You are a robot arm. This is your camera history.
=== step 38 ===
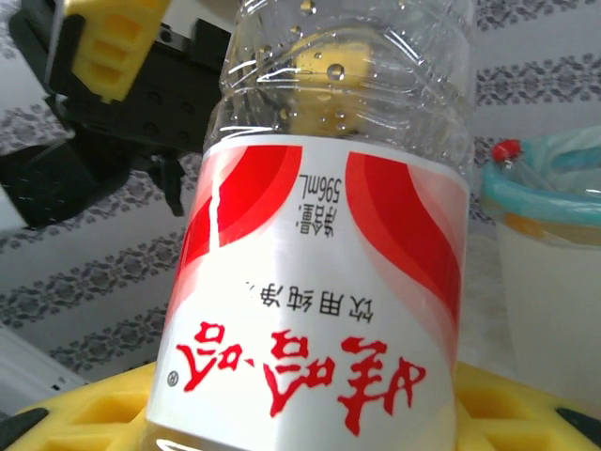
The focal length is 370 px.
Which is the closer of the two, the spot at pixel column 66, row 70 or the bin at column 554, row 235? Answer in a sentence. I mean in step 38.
The spot at pixel column 66, row 70 is closer to the camera.
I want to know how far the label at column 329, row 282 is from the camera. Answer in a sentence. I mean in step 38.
I'd estimate 5.3cm.
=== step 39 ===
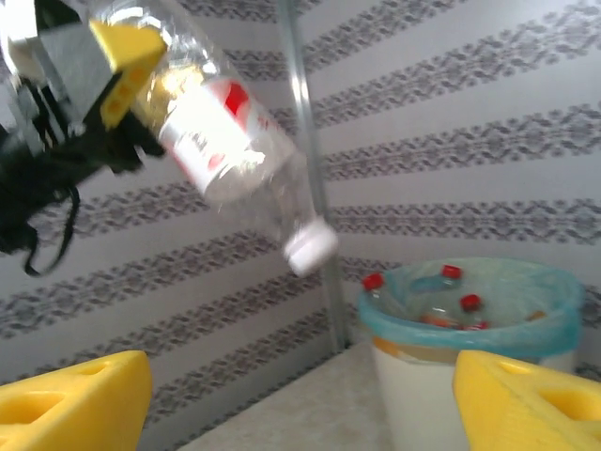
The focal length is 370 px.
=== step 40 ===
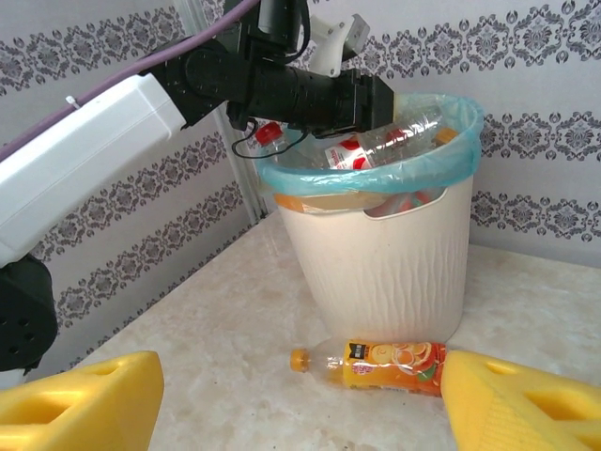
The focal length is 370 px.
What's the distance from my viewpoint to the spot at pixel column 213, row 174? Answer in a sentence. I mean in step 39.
It's roughly 21.0cm from the lens.
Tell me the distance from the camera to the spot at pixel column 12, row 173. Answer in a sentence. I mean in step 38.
I'd say 25.4cm.
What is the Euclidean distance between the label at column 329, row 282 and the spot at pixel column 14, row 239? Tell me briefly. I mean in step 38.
Somewhere around 71.9cm.
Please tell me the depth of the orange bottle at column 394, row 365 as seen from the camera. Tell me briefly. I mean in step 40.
Approximately 44.3cm.
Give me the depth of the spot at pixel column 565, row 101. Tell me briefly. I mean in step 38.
Estimated at 59.8cm.
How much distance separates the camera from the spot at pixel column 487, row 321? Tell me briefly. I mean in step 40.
52.9cm, roughly.
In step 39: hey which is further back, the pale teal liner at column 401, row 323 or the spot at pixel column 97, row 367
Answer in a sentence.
The pale teal liner at column 401, row 323 is the farther one.
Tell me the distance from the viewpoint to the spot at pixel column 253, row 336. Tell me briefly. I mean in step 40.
Roughly 61.7cm from the viewpoint.
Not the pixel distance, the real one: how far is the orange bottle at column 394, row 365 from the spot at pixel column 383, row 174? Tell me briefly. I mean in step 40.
Estimated: 23.8cm.
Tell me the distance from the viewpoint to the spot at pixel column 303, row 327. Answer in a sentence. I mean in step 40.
I'd estimate 60.7cm.
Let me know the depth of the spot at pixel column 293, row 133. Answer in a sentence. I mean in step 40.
The camera is 44.7cm from the spot at pixel column 293, row 133.
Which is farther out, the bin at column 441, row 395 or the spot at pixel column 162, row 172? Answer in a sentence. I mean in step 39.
I'd go with the spot at pixel column 162, row 172.
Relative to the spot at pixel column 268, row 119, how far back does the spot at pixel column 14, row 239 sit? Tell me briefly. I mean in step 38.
Something like 53.1cm.
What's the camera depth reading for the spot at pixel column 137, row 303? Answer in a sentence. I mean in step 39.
It's 72.5cm away.
